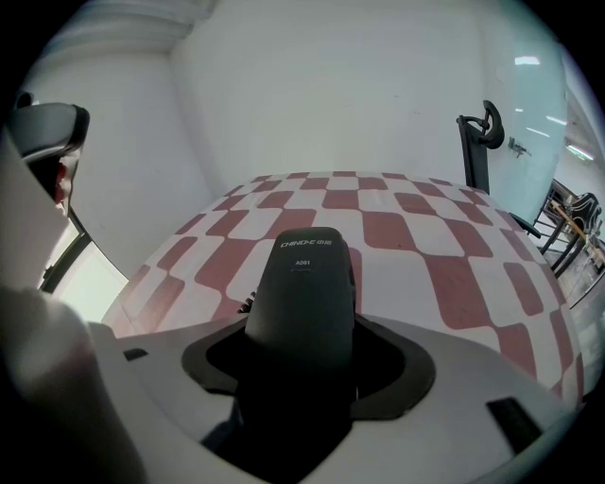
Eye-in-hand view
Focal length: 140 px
Of the spot at x=343, y=272 and the spot at x=222, y=129, the one nearer the lens is the spot at x=343, y=272.
The spot at x=230, y=229 appears at a camera distance of 24 cm.
For the spot at x=345, y=298 versus the spot at x=355, y=132, the deeper object is the spot at x=355, y=132.
The spot at x=319, y=361 has a depth from the camera of 6 cm.
The spot at x=336, y=273 appears at a camera distance of 9 cm.
The 3D distance between the spot at x=336, y=273 and the spot at x=222, y=129 comes to 103 cm.
In the real scene, the spot at x=355, y=132 and the spot at x=345, y=298 are separated by 72 cm, point to point.
